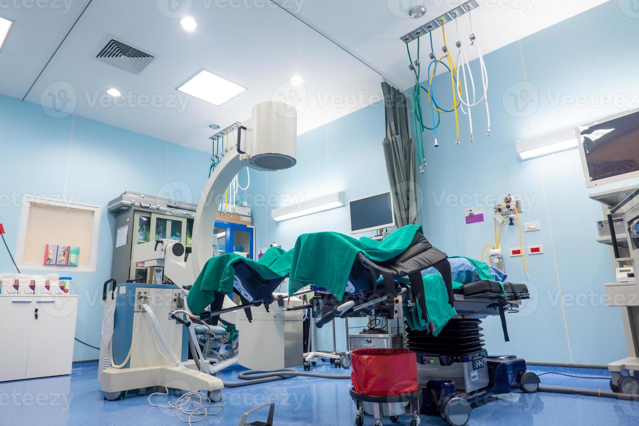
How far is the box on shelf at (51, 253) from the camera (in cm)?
482.8
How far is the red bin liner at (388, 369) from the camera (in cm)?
186.3
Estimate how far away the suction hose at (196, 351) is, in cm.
307.0
